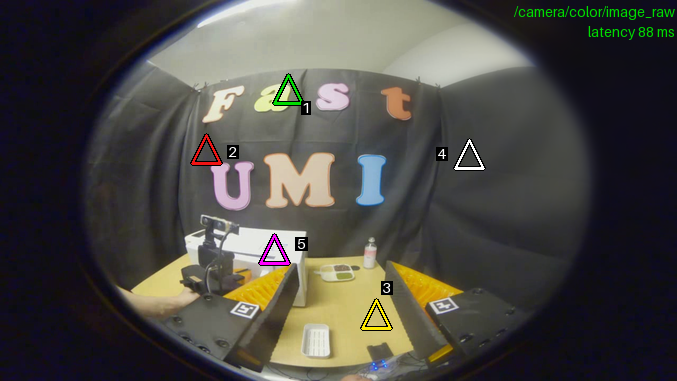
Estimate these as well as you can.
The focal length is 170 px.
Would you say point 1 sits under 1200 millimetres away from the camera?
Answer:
Yes
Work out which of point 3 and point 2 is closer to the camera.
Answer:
point 3
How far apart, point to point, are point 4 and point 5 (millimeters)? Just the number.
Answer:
1010
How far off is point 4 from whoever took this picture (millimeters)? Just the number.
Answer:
662
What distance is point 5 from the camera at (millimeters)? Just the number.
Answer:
520
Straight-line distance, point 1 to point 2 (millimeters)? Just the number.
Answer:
639
